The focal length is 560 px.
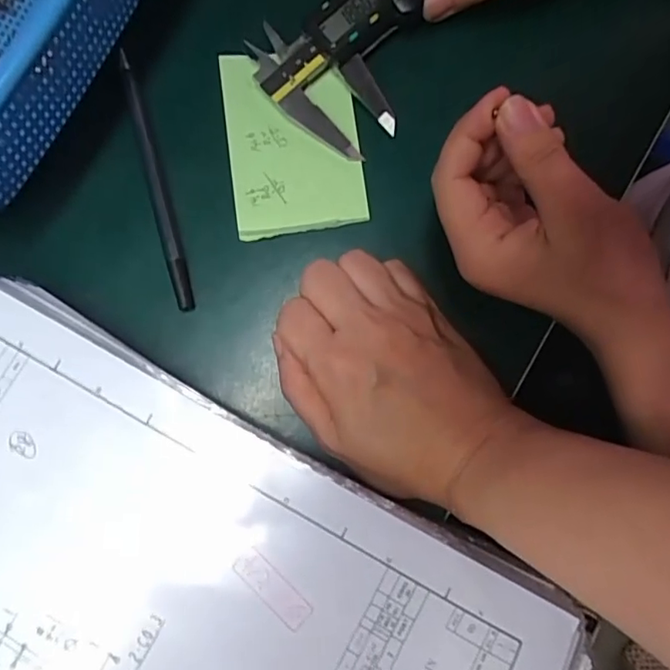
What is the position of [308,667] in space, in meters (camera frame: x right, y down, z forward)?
(-0.011, 0.130, 0.221)

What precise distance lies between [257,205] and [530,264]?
135mm

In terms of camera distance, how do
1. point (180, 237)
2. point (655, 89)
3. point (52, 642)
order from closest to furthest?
point (52, 642) → point (180, 237) → point (655, 89)

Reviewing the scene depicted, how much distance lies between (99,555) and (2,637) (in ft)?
0.152

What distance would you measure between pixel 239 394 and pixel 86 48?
179 mm

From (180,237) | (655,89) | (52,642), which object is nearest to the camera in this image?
(52,642)

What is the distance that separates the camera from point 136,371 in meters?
0.237

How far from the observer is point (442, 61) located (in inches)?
12.15

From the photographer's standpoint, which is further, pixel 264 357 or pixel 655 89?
pixel 655 89

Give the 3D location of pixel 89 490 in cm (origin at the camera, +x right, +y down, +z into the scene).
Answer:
(-10.2, 6.4, 23.3)

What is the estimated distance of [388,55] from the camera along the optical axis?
29.6 cm

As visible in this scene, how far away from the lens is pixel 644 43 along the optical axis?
0.329 meters

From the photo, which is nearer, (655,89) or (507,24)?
(507,24)

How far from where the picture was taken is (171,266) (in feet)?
0.887

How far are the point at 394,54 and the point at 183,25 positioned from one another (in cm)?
27.7

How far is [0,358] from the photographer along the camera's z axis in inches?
9.29

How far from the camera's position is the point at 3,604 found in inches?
8.81

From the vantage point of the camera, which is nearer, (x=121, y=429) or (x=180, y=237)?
(x=121, y=429)

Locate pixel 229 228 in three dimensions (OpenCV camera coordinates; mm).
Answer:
(-53, -53, 278)

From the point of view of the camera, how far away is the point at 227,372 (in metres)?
0.273

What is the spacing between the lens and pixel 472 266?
0.748 ft

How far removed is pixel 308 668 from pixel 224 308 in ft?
0.525

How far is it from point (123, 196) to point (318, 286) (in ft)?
0.369
